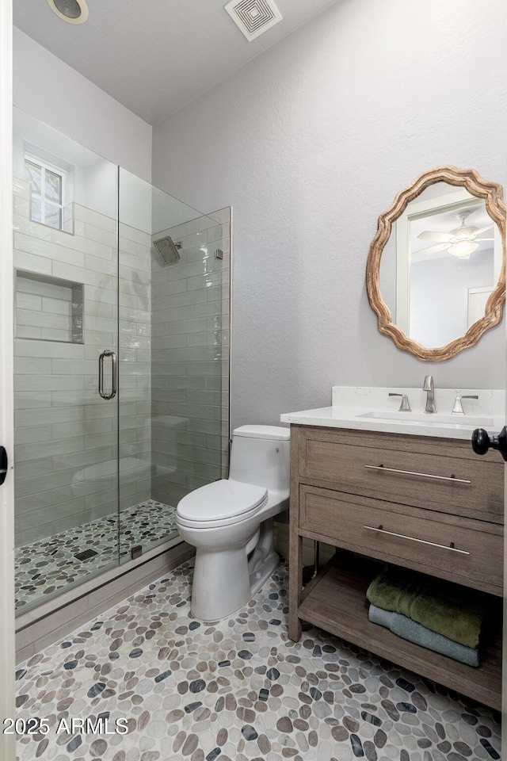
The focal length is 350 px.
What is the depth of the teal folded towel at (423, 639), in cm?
114.6
